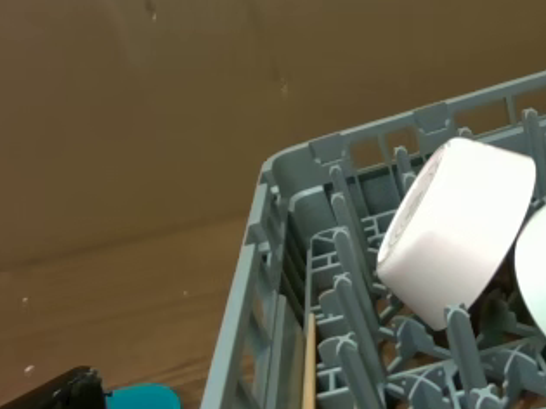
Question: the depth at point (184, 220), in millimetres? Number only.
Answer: 718

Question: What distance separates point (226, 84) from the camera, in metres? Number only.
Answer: 0.625

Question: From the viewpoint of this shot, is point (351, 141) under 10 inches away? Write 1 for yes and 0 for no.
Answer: 0

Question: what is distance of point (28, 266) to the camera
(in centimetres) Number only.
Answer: 78.8

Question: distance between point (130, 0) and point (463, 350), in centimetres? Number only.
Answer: 50.5

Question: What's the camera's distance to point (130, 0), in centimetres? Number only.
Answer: 60.5

